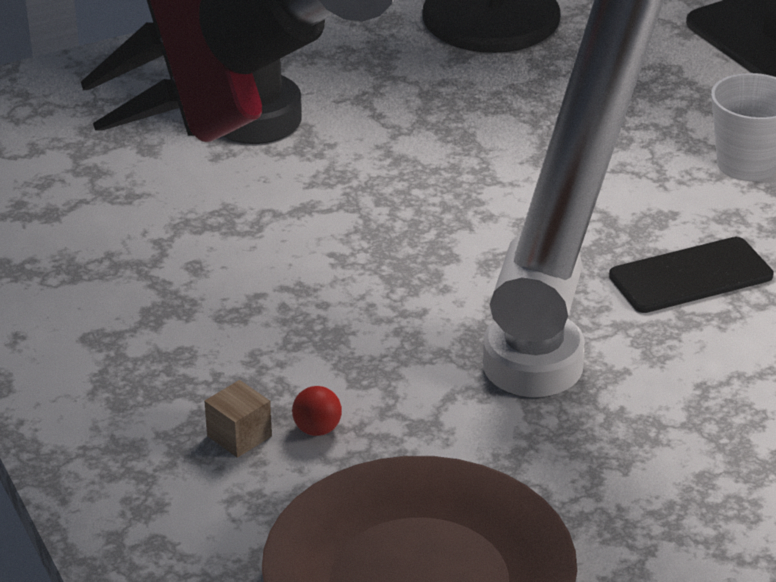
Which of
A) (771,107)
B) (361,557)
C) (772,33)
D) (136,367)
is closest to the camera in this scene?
(361,557)

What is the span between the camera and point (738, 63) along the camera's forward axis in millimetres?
2211

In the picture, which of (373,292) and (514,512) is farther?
(373,292)

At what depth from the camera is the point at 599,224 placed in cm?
197.5

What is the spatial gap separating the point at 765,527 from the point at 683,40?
2.531ft

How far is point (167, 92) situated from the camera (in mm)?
1672

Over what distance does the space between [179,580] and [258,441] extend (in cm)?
16.8

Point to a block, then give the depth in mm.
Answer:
(238,418), 1689 mm

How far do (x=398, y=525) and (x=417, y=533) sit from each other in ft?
0.058

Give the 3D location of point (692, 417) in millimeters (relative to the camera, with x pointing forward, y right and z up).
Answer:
(1747, 258, -107)

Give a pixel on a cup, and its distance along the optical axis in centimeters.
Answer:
(746, 126), 198.4 centimeters

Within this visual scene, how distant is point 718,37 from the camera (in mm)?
2240

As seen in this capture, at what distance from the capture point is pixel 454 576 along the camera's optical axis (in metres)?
1.591

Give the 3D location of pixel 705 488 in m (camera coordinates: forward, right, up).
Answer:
(1.676, 0.258, -0.161)

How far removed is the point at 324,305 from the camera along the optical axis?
1.875 meters

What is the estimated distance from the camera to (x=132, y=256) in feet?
6.360

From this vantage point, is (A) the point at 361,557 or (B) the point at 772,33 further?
(B) the point at 772,33

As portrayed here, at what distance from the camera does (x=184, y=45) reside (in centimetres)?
166.3

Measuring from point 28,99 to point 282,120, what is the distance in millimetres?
285
